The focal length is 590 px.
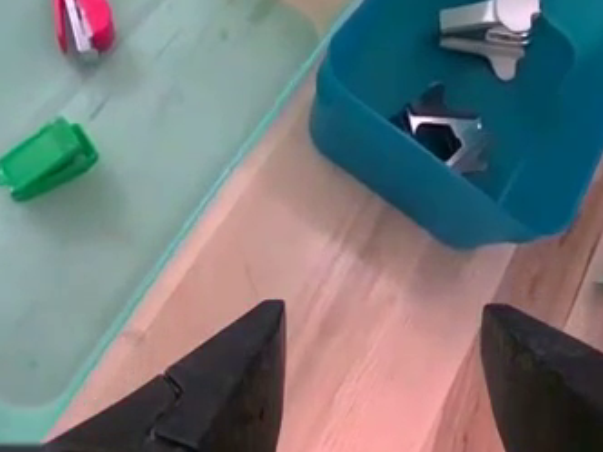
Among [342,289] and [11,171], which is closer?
[11,171]

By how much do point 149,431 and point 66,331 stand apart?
8.06 inches

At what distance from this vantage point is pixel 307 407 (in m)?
0.26

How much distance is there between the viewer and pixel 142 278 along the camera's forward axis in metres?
0.26

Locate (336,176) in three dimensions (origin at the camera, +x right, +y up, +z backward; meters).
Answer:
(0.018, 0.025, -0.298)

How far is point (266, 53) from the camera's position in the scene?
307 mm

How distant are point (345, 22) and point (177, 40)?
9.7 centimetres

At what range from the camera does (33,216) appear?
0.26 metres

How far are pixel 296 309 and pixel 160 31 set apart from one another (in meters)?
0.15

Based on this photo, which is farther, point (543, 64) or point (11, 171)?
point (543, 64)

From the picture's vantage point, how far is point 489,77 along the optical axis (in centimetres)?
33.9

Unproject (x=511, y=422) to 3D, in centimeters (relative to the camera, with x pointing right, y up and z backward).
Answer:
(3.4, -3.1, -9.1)

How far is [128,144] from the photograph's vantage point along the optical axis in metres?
0.28

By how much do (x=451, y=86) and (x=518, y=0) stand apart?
0.06m

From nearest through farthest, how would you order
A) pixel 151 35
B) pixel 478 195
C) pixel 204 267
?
pixel 478 195
pixel 204 267
pixel 151 35

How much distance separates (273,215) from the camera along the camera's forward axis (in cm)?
28.4

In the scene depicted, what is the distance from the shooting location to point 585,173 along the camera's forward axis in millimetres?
255

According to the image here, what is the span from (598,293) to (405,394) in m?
0.13

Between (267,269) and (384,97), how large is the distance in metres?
0.12

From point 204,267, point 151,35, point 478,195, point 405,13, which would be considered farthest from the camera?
point 405,13

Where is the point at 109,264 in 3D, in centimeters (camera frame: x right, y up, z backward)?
(-8.3, -1.7, -26.0)

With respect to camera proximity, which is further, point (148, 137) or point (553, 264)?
point (553, 264)

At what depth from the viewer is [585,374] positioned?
0.242 feet
